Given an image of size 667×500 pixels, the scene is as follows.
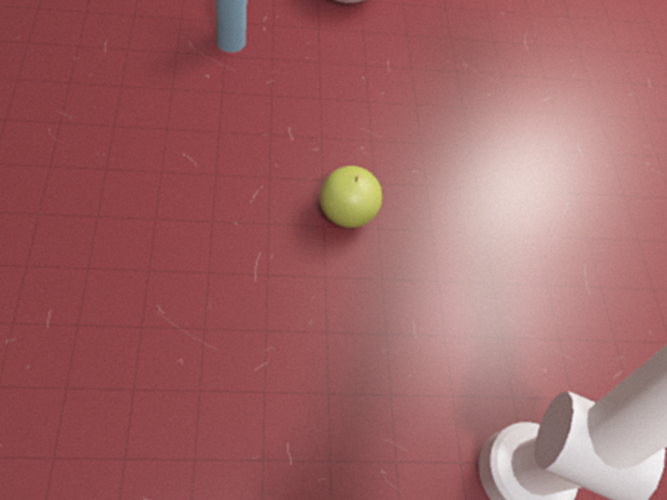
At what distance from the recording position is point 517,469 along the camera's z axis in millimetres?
488

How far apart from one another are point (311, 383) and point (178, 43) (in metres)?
0.417

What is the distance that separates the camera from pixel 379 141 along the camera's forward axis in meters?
0.669

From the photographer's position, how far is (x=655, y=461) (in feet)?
1.300

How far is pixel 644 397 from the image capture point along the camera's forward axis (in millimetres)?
354

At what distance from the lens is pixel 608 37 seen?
2.620 feet

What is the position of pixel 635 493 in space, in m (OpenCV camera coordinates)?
(0.185, 0.149, 0.398)

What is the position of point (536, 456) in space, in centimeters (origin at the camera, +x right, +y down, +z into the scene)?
(13.7, 13.9, 43.2)

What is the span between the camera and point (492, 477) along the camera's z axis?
1.636 feet

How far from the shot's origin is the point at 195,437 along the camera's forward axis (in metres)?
0.504

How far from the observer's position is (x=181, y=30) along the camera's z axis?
0.703 m

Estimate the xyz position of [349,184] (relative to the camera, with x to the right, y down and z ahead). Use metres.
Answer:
(0.015, -0.061, 0.573)

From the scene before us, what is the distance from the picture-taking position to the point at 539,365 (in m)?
0.579
